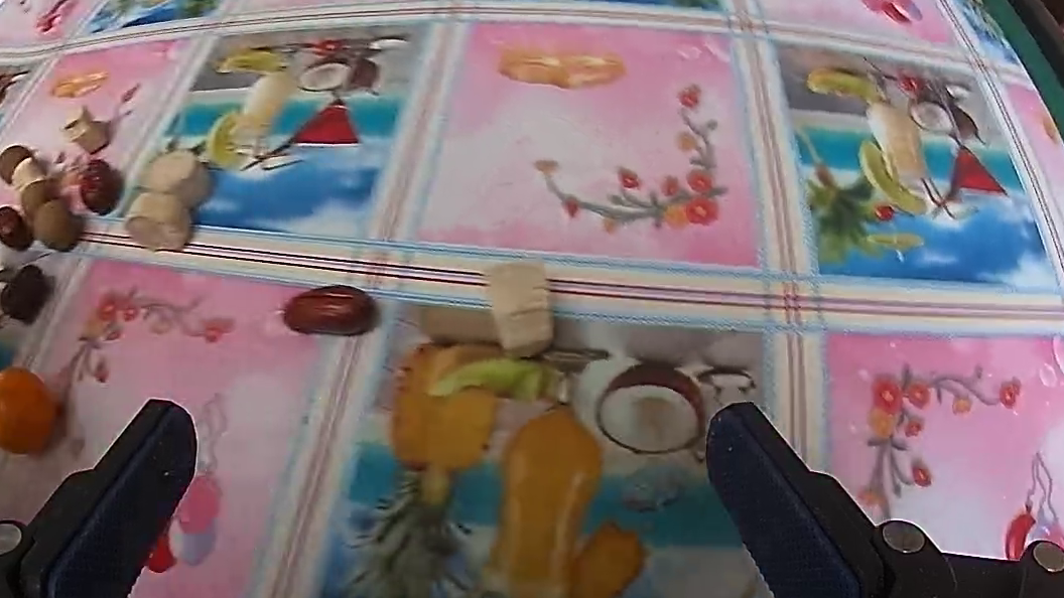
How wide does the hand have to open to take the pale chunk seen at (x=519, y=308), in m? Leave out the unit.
0.02
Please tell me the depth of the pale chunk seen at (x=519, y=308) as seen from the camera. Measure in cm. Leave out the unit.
17
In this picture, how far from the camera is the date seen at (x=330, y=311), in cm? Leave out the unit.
20
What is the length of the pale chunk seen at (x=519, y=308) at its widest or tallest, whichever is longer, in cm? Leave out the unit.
3
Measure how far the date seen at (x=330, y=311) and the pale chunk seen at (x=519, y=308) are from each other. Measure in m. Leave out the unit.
0.06
